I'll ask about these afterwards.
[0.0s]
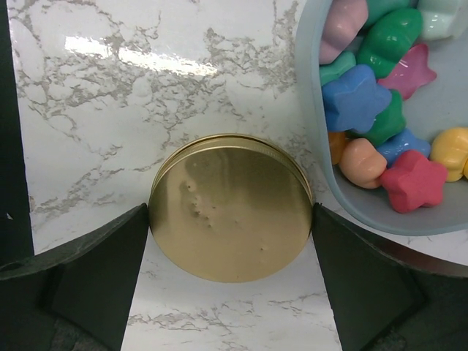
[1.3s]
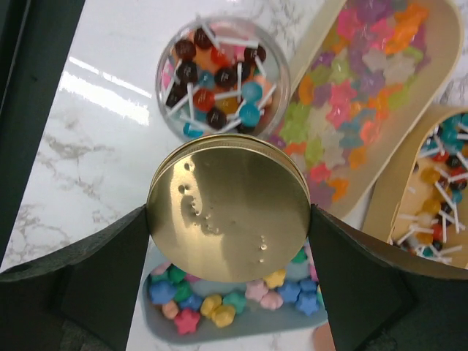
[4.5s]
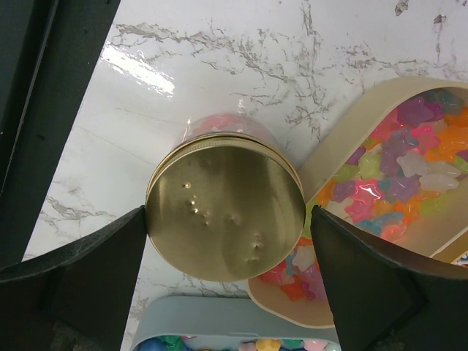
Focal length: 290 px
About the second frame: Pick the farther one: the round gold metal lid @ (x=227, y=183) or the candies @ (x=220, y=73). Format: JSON {"result": "candies"}
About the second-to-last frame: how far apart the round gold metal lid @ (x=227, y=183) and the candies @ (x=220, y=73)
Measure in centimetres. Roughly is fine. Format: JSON {"result_cm": 9}
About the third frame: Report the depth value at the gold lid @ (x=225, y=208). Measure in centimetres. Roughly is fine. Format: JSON {"result_cm": 14}
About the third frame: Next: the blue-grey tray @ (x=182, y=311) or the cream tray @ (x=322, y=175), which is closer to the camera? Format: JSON {"result": "cream tray"}
